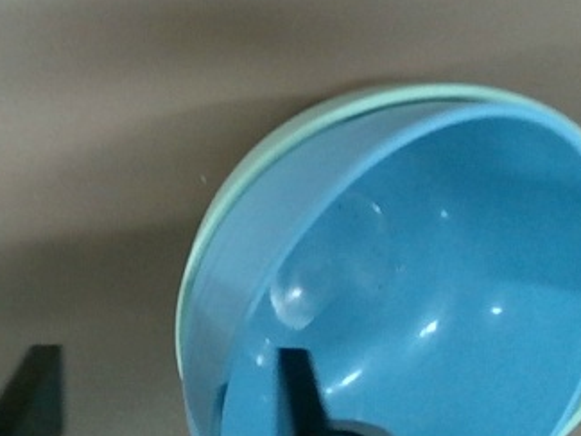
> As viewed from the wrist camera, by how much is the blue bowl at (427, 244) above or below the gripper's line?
up by 0.016 metres
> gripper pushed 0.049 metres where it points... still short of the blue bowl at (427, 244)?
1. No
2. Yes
2.
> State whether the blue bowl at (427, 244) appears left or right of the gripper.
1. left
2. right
2.
